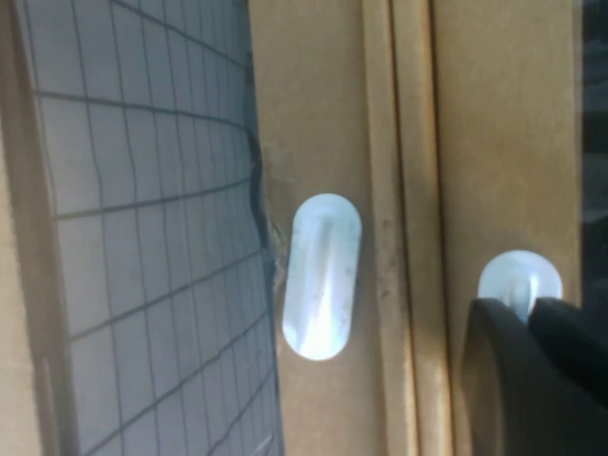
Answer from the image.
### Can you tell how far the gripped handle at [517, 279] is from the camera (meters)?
0.122 meters

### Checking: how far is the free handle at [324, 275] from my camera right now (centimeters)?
13.2 centimeters

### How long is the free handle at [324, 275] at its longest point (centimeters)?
4.0 centimeters

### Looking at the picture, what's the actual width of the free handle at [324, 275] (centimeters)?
1.6 centimeters

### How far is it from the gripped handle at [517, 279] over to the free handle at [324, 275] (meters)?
0.041 meters

